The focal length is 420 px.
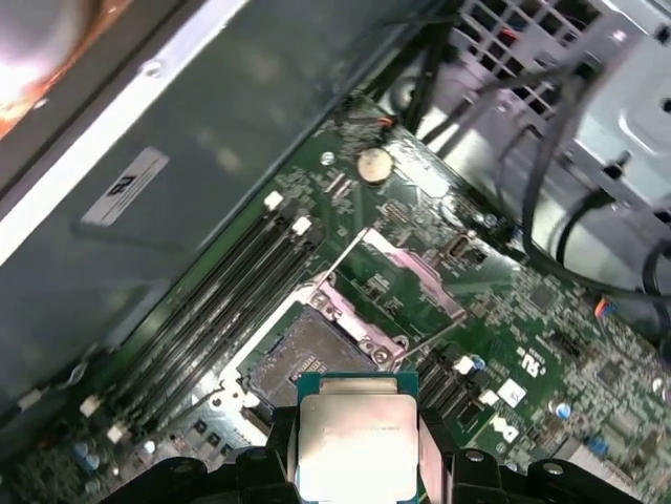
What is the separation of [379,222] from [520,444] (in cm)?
15.0

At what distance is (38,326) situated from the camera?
151 millimetres

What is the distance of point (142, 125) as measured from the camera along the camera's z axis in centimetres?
11.4

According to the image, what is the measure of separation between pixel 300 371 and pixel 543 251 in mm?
154

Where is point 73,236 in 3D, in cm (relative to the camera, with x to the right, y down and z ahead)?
(-7.9, -0.6, 12.6)

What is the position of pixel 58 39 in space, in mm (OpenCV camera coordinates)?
(-181, -142, 270)

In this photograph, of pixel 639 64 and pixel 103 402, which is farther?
pixel 103 402

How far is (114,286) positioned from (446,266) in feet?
0.56

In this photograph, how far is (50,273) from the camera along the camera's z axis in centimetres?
13.1

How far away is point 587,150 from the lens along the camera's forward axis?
162 mm

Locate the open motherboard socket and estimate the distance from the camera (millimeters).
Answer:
(306, 355), 233 millimeters

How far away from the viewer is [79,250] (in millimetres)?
134

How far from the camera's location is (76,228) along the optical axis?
124 mm

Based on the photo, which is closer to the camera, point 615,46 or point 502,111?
point 615,46

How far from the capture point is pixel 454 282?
24.0cm

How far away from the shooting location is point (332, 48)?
0.19 metres

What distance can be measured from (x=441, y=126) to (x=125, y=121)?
0.21m

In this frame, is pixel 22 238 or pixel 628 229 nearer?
pixel 22 238

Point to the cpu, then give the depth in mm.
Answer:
(356,441), 149 mm
